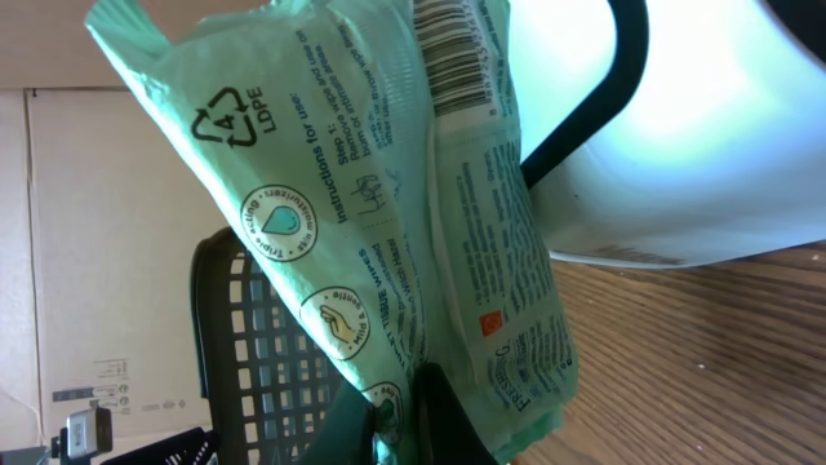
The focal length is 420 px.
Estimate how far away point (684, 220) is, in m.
0.086
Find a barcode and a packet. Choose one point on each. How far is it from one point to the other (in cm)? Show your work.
Barcode: at (443, 23), depth ≈ 9.1 cm
Packet: at (349, 178), depth ≈ 7.5 cm
Gap in the image plane ≈ 4.0 cm
Depth gap = 9.1 - 7.5 = 1.6 cm
Straight-line distance = √(gap in the image plane² + depth gap²) = √(4.0² + 1.6²) = 4.3 cm
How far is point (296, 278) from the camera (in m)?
0.074
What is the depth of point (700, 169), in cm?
7.0
